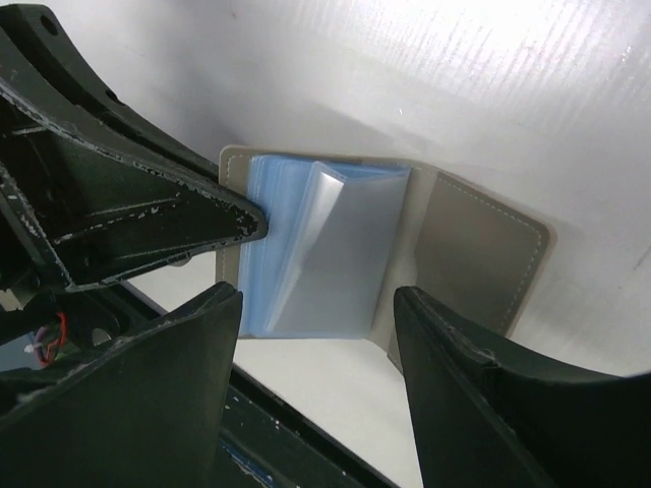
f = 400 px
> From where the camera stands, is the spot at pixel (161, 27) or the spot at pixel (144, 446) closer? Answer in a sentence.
Between the spot at pixel (161, 27) and the spot at pixel (144, 446), the one closer to the camera is the spot at pixel (144, 446).
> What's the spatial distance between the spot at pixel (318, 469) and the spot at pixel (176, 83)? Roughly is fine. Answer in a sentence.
distance from the spot at pixel (318, 469) to the spot at pixel (176, 83) is roughly 266 millimetres
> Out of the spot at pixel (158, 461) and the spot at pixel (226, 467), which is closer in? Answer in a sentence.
Between the spot at pixel (158, 461) and the spot at pixel (226, 467), the one closer to the camera is the spot at pixel (158, 461).
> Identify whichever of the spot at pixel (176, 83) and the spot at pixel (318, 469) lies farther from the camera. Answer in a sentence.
Between the spot at pixel (176, 83) and the spot at pixel (318, 469), the object deeper in the scene is the spot at pixel (318, 469).
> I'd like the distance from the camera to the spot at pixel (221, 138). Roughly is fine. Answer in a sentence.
The camera is separated from the spot at pixel (221, 138) by 228 millimetres.
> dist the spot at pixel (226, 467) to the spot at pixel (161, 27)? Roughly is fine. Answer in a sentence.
Taking depth into account, the spot at pixel (226, 467) and the spot at pixel (161, 27) are 317 millimetres apart.
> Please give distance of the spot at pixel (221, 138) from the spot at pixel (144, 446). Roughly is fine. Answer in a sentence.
From the spot at pixel (221, 138) to the spot at pixel (144, 446) it is 185 millimetres.
